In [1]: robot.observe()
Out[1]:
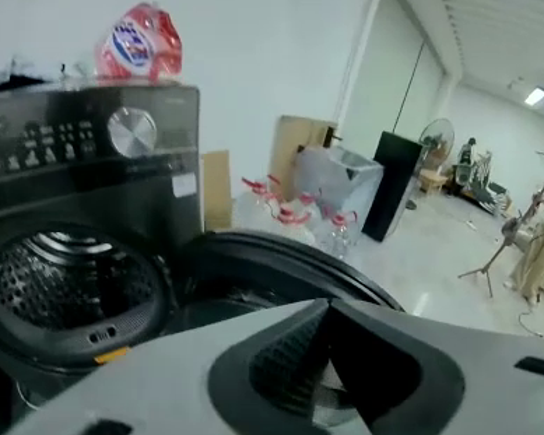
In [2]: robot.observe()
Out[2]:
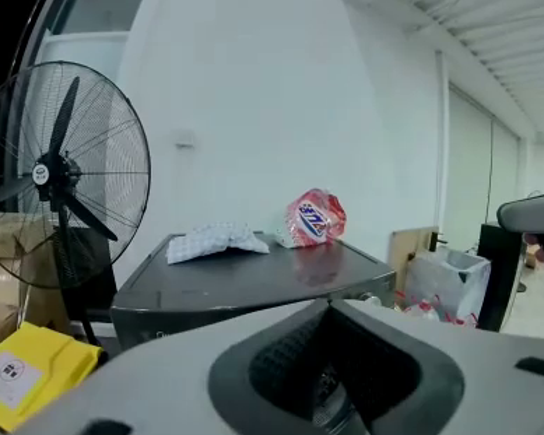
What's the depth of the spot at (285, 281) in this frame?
About 0.44m.
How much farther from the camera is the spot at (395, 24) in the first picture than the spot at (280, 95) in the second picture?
0.48m.
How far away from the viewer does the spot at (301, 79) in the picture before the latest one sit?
About 1.23m.
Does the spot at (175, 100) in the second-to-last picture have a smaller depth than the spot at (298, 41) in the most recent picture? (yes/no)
Yes.
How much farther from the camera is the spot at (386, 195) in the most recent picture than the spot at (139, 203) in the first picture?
1.00m.
